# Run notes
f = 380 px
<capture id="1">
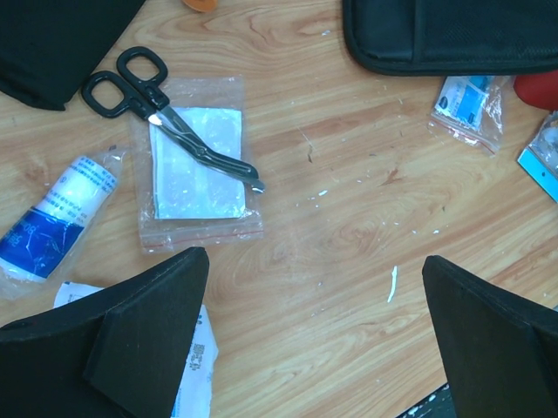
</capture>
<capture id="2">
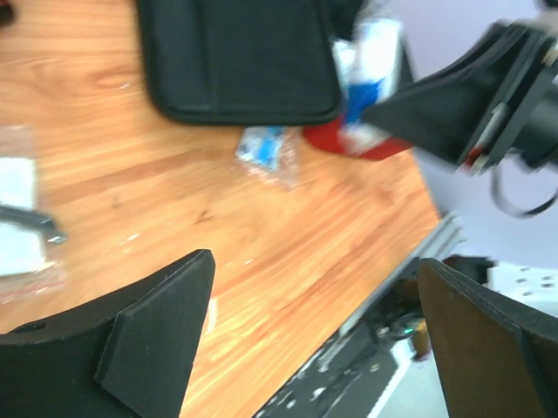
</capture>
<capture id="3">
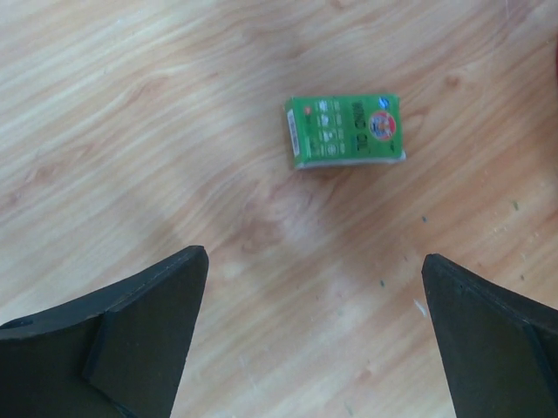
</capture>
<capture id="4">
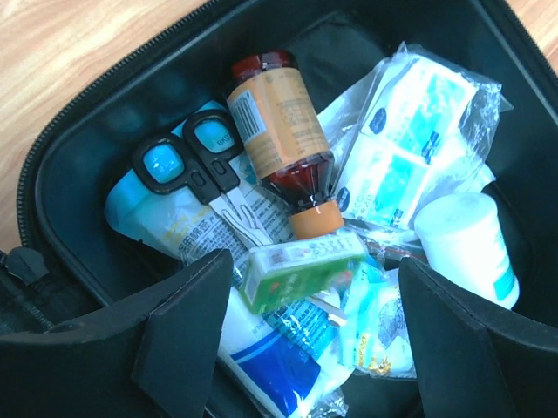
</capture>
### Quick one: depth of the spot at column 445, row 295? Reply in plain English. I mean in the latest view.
9.4cm or so.

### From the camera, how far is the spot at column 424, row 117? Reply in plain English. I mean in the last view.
The camera is 20.6cm from the spot at column 424, row 117.

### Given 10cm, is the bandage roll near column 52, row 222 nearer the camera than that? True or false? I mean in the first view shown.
false

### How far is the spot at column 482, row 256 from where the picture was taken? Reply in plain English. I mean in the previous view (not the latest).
It's roughly 22.0cm from the lens.

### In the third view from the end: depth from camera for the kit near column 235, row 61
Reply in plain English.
Around 42.3cm.

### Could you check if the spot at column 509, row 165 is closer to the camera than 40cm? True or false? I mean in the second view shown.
false

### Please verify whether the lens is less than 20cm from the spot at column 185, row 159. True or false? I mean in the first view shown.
false

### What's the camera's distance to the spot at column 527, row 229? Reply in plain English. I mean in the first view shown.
The spot at column 527, row 229 sits about 39.6cm away.

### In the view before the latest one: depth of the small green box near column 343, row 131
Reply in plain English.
It's 19.0cm away.

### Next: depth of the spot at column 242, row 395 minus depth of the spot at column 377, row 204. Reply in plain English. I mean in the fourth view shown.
Roughly -3.3cm.

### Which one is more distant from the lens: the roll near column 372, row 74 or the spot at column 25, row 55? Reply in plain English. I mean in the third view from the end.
The spot at column 25, row 55, it's more distant.

